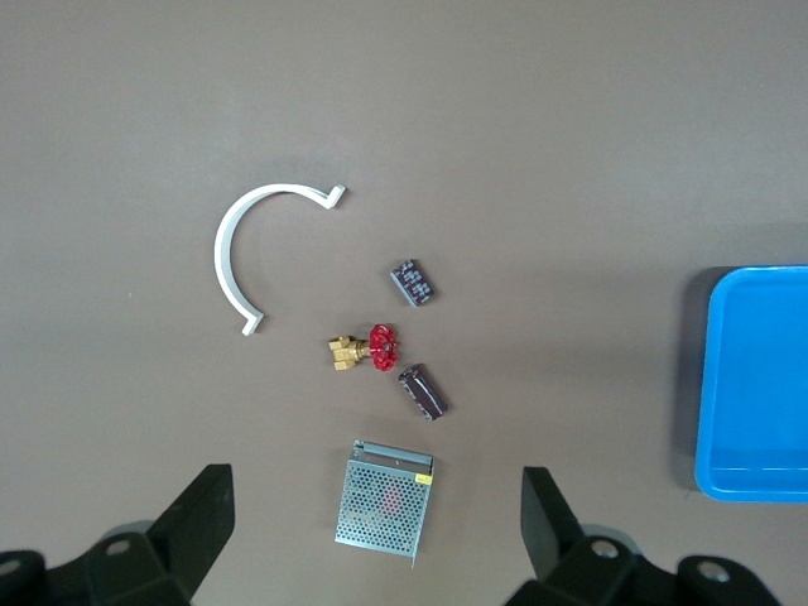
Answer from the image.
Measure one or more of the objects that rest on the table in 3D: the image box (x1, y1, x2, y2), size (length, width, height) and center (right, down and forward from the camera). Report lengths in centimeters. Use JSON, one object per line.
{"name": "metal power supply", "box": [335, 441, 433, 563], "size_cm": [11.6, 9.7, 3.9], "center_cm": [-2.2, 23.2, 58.2]}

